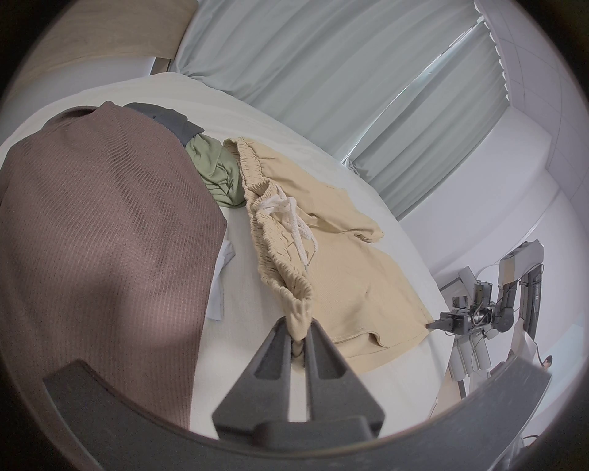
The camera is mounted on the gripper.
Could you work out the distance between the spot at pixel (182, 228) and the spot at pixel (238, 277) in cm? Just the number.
7.2
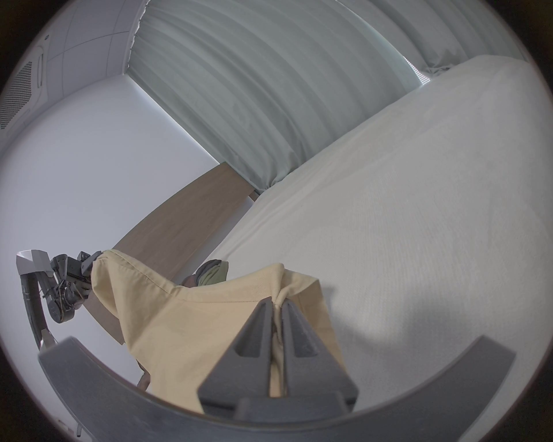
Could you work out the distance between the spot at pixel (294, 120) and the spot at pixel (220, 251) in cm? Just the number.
91.3
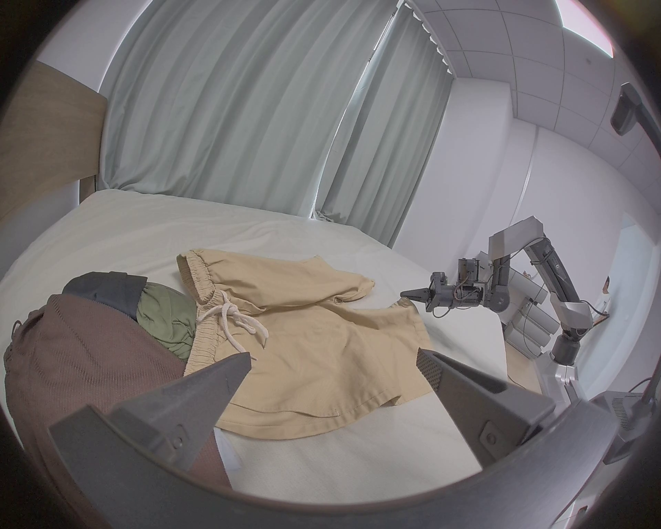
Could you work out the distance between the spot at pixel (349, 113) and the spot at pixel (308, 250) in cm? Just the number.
118.0
